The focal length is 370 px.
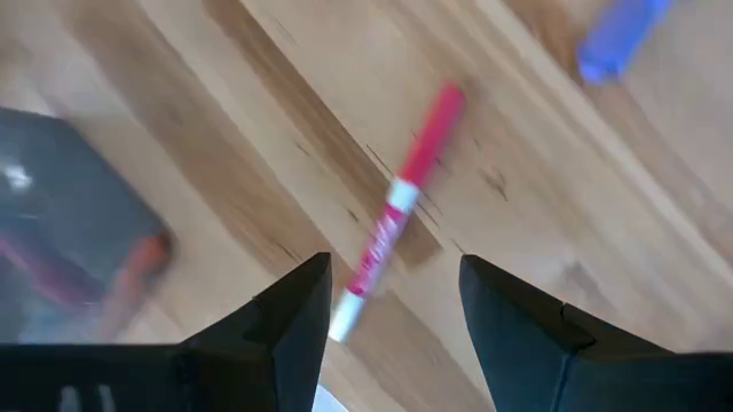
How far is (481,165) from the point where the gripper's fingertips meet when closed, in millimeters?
87

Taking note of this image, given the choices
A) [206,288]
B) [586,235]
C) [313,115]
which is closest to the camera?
[586,235]

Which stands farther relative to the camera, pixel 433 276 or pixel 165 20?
pixel 165 20

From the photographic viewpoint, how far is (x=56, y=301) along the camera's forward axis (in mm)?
249

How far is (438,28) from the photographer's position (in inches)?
6.82

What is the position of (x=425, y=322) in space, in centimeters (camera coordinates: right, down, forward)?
(2.9, 5.8, 18.9)

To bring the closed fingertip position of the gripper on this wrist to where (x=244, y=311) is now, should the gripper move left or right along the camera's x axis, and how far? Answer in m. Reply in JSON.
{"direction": "left", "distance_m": 0.033}

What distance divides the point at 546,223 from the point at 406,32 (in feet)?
0.366

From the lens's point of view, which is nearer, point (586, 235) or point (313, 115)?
point (586, 235)

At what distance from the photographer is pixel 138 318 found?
0.771ft

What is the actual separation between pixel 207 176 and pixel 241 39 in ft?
0.256

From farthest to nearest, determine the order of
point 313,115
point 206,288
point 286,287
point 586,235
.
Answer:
point 206,288, point 313,115, point 586,235, point 286,287

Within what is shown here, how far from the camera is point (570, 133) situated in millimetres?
163

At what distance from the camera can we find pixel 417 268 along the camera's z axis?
7.36 inches

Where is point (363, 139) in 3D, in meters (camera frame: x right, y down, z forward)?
(-0.003, -0.035, 0.188)

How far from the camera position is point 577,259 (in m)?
0.168

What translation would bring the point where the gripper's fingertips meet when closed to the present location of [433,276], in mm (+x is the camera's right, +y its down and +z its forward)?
(22, 14, 76)

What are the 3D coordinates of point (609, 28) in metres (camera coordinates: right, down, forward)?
(0.095, -0.071, 0.144)

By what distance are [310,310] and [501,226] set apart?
0.123 m

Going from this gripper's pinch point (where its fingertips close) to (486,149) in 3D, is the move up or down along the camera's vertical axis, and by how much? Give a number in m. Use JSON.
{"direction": "up", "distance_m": 0.047}

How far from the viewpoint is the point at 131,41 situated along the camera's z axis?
217 millimetres

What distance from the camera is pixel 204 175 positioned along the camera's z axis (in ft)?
0.700

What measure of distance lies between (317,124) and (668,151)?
15.9cm

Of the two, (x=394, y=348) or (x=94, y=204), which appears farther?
(x=94, y=204)

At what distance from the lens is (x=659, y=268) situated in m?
0.160

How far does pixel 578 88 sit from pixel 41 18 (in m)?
0.313

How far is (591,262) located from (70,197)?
30.3 centimetres
